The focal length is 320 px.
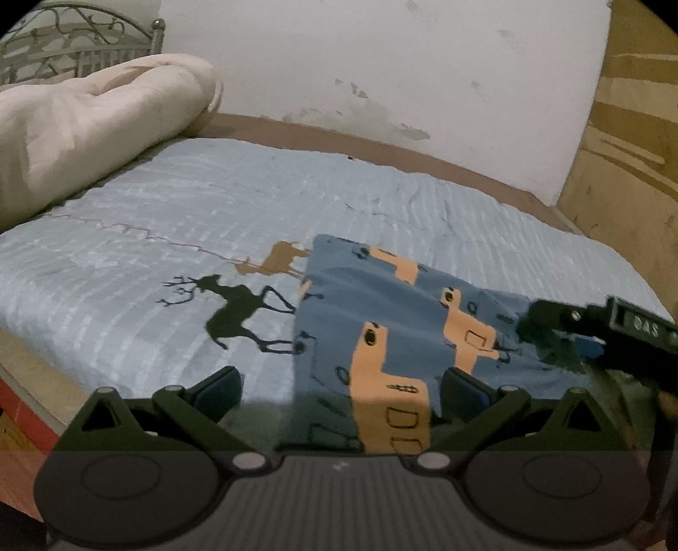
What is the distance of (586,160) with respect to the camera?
108.5 centimetres

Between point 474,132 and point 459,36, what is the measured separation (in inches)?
19.29

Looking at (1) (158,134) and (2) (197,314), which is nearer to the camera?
(2) (197,314)

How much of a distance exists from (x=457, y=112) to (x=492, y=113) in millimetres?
176

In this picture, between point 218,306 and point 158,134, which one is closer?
point 218,306

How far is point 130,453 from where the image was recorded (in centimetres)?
5.1

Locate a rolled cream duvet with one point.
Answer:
(85,123)

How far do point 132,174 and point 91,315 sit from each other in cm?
37.5

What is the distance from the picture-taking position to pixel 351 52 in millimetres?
1154

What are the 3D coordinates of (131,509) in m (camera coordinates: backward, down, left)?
(-0.035, 0.038, 0.036)

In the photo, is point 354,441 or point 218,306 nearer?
point 354,441

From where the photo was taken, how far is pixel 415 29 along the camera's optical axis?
1044 mm

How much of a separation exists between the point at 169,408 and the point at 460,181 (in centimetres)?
120.1

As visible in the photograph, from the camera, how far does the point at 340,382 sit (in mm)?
144

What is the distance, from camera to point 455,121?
1270 millimetres

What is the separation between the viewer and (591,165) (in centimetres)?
103.5

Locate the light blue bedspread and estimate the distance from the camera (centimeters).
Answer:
[170, 221], 29.9 centimeters

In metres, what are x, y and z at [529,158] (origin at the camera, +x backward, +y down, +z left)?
(-1.278, -0.648, -0.935)

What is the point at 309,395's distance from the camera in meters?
0.133

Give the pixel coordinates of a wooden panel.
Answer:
(627, 140)
